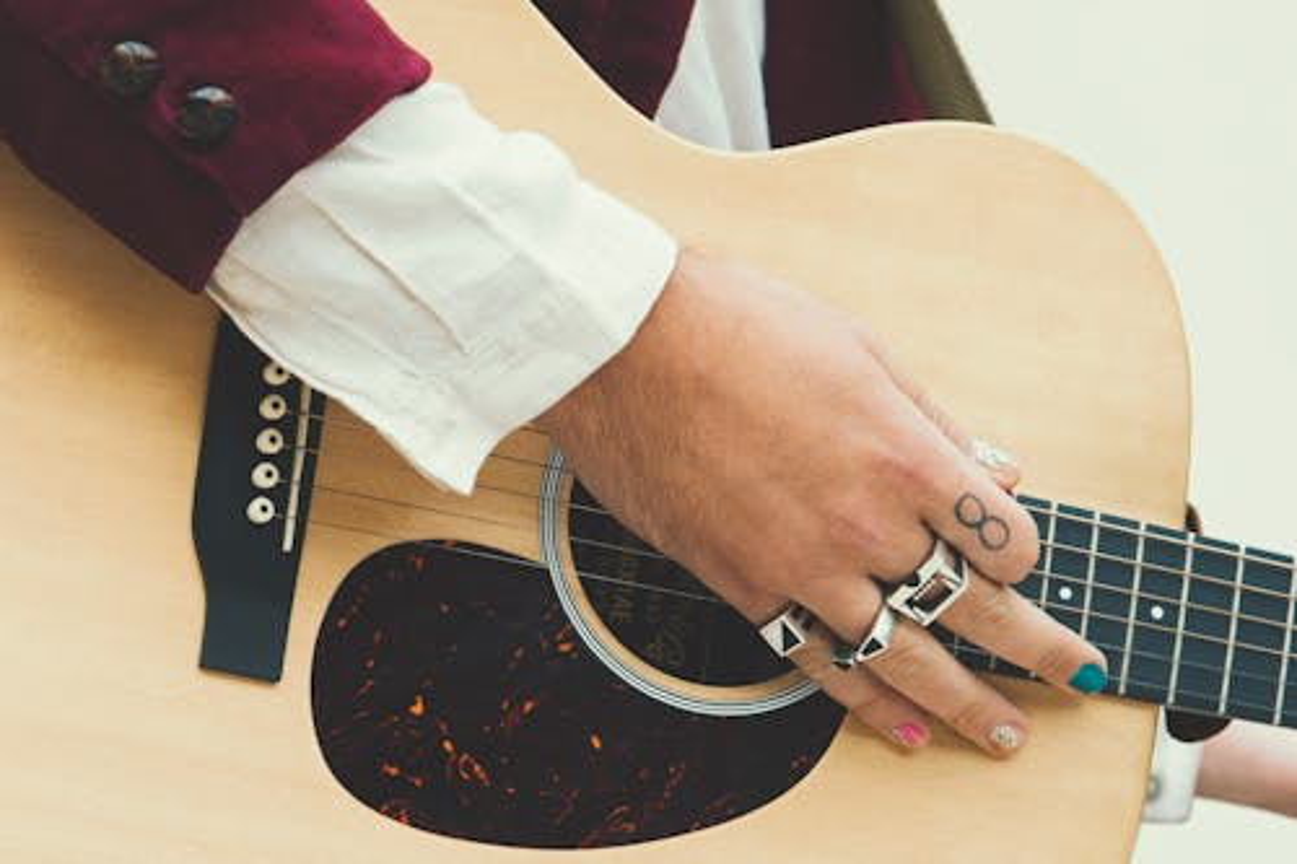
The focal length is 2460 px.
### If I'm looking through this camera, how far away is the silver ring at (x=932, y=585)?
Roughly 717 mm.

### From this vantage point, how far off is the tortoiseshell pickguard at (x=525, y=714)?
Roughly 732 mm.

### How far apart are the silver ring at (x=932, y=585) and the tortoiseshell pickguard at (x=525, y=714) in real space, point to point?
Roughly 127 mm.

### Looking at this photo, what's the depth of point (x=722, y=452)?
Roughly 708 mm.

